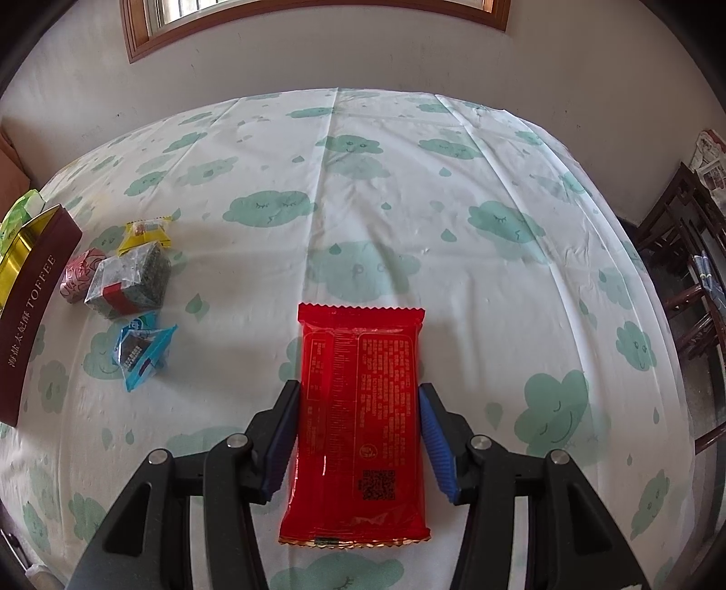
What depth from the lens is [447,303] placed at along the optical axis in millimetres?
153

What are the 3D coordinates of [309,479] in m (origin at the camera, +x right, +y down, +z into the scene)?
(-0.018, 0.064, 0.093)

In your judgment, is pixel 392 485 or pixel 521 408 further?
pixel 521 408

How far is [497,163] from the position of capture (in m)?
0.244

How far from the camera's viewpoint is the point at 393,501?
8.9cm

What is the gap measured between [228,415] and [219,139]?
31.9cm

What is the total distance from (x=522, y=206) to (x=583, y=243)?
0.071 m

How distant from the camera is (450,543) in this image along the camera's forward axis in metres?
0.091

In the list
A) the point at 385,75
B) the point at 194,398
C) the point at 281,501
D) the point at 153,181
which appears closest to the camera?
the point at 281,501

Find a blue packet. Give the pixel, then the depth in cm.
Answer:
(142, 351), 10.8 cm

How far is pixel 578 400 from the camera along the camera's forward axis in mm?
123

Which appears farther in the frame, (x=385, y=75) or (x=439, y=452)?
(x=385, y=75)

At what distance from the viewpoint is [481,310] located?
0.151 m

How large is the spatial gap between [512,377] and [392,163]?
0.658 feet

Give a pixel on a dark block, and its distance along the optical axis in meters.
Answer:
(129, 284), 0.124 meters

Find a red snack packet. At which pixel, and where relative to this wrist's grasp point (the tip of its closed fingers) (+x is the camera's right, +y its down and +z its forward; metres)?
(358,421), offset (-0.001, 0.007, -0.023)

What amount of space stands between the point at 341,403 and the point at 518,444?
0.306 ft

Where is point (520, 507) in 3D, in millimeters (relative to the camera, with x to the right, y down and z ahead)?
(81, 97, 96)

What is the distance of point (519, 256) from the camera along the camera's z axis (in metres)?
0.174

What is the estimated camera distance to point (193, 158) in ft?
0.794
